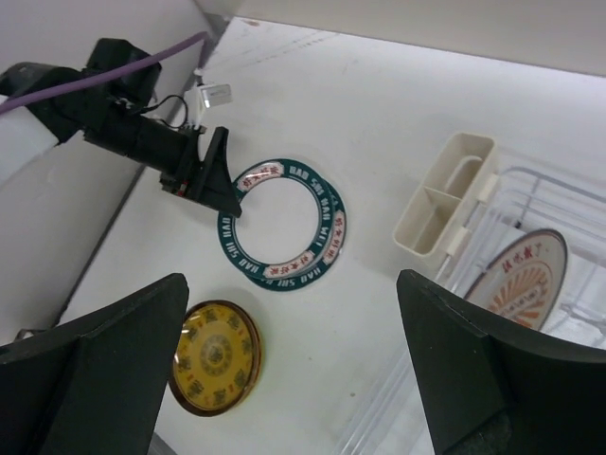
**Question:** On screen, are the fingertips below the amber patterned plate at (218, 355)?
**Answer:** no

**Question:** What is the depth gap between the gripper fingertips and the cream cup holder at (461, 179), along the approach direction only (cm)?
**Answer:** 18.6 cm

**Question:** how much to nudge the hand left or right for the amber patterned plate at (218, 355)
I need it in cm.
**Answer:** left: 11.3 cm

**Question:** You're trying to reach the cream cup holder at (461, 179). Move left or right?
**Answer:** right

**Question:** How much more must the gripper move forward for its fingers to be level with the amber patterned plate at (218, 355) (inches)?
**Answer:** 4.6 in

